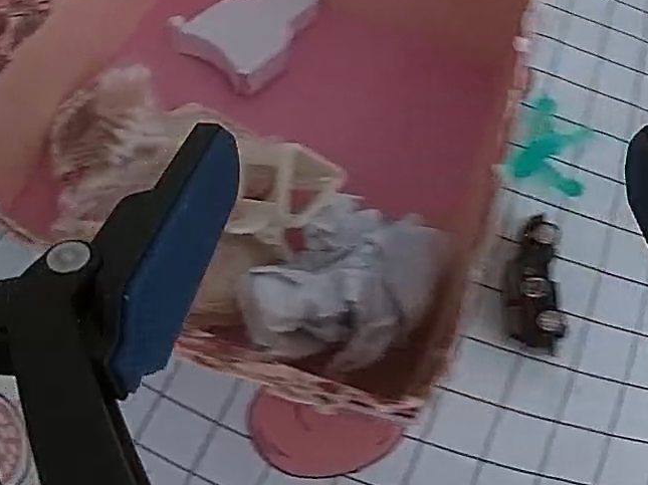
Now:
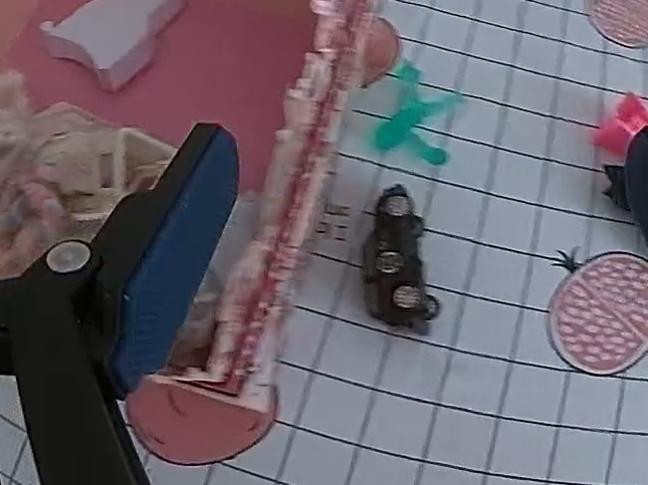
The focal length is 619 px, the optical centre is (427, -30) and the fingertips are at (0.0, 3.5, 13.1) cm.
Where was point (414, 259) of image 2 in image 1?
[553, 285]
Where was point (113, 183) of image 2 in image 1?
[271, 197]
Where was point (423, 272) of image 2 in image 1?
[558, 297]
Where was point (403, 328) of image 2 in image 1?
[536, 350]
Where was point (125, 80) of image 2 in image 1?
[259, 86]
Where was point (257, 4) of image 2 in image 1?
[402, 23]
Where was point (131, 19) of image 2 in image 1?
[271, 24]
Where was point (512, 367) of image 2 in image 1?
[625, 389]
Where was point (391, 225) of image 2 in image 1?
[537, 252]
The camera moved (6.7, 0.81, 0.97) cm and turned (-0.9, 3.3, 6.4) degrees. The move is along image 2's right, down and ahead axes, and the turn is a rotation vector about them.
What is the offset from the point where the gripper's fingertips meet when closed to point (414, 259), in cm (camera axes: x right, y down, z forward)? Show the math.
Same point in image 1: (553, 285)
Lens distortion: too large to triangulate
Depth by eye ≈ 25.9 cm
Right of the camera ≈ -0.6 cm
Down from the camera ≈ 13.1 cm
From the fingertips = (right, down, depth) − fingertips = (-0.6, 13.1, 25.9) − (0.0, 3.5, 13.1) = (-0.6, 9.6, 12.8) cm
Between the fingers? no
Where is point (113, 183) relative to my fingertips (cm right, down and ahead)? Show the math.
Same point in image 1: (271, 197)
Lens distortion: too large to triangulate
Depth by eye ≈ 24.5 cm
Right of the camera ≈ -14.4 cm
Down from the camera ≈ 9.8 cm
From the fingertips = (right, down, depth) − fingertips = (-14.4, 9.8, 24.5) − (0.0, 3.5, 13.1) = (-14.4, 6.3, 11.4) cm
Between the fingers? no
